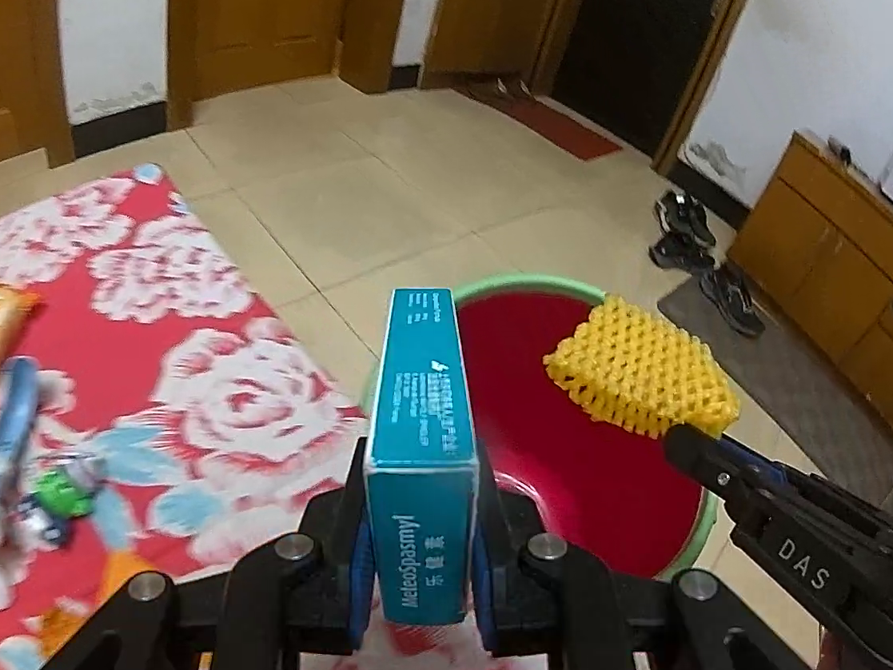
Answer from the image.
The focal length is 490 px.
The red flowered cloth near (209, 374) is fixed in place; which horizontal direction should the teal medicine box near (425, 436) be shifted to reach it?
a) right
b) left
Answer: b
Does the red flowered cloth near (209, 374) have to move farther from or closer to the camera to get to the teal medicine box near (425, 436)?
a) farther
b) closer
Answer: b
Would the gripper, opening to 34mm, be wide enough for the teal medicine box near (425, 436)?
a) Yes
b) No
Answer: a
